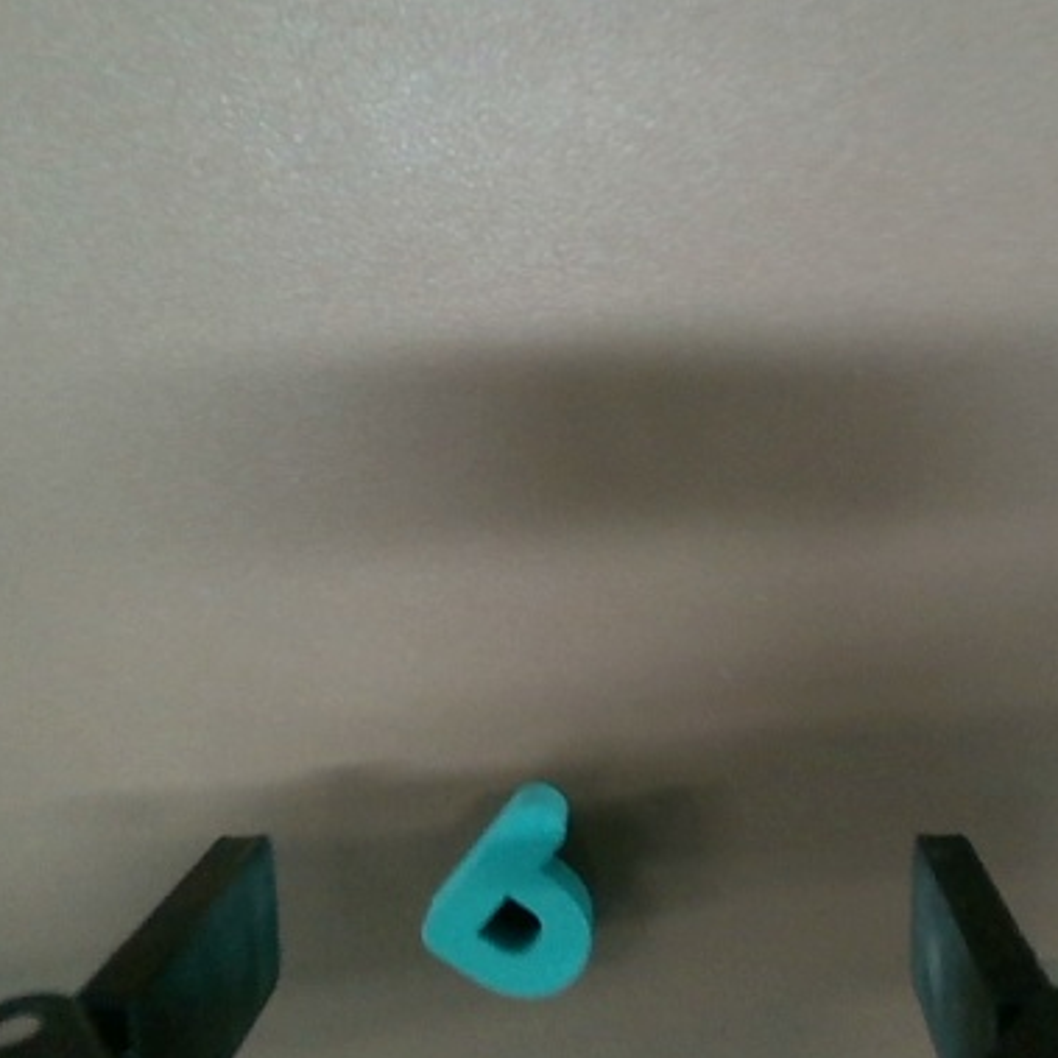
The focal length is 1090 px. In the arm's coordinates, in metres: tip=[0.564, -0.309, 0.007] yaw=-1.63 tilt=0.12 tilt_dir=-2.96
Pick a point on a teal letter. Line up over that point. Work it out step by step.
Teal letter: at (515, 914)
Going straight down, the gripper lands at: (600, 798)
Gap right in the image ~ -0.015 m
Gap up in the image ~ -0.019 m
Image right, in the arm's axes = (cos(yaw), sin(yaw)) = (cos(-1.63), sin(-1.63)) = (-0.059, -0.998)
Image up, in the arm's axes = (-sin(yaw), cos(yaw)) = (0.998, -0.059)
Move = gap right * image right + gap up * image up = -0.015 * (-0.059, -0.998) + (-0.019) * (0.998, -0.059) = (-0.018, 0.016) m
Target = tip + move = (0.564, -0.309) + (-0.018, 0.016) = (0.546, -0.293) m
Distance to move = sqrt((-0.018)**2 + 0.016**2) = 0.024 m
Lined up already (within 0.02 m)? 0.024 >= 0.02, so no
